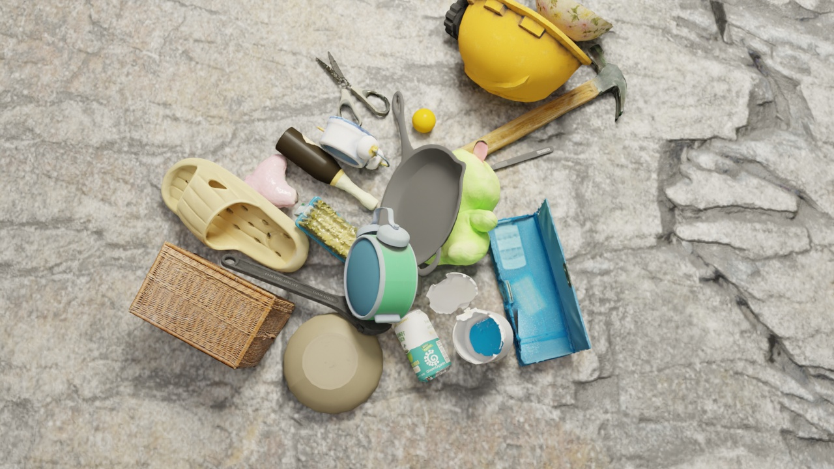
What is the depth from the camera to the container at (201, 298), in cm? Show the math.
Opposite edges: (148, 273), (274, 341)
True size across the view ≈ 21.0 cm
Size in the image = √((274 - 148)² + (341 - 273)²) = 143 px
Focal length ≈ 600 px
Depth = focal length · true size / size in the image = 600 · 21.0 / 143 = 88.1 cm
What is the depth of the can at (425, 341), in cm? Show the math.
Opposite edges: (405, 315), (438, 375)
True size across the view ≈ 10.3 cm
Size in the image = √((438 - 405)² + (375 - 315)²) = 68 px
Depth = focal length · true size / size in the image = 600 · 10.3 / 68 = 90.9 cm
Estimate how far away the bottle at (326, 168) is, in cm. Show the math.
Opposite edges: (280, 136), (377, 207)
True size across the view ≈ 19.2 cm
Size in the image = √((377 - 280)² + (207 - 136)²) = 120 px
Depth = focal length · true size / size in the image = 600 · 19.2 / 120 = 96.0 cm
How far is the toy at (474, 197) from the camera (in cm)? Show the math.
Opposite edges: (483, 143), (467, 265)
True size across the view ≈ 19.1 cm
Size in the image = √((483 - 467)² + (265 - 143)²) = 123 px
Depth = focal length · true size / size in the image = 600 · 19.1 / 123 = 93.2 cm
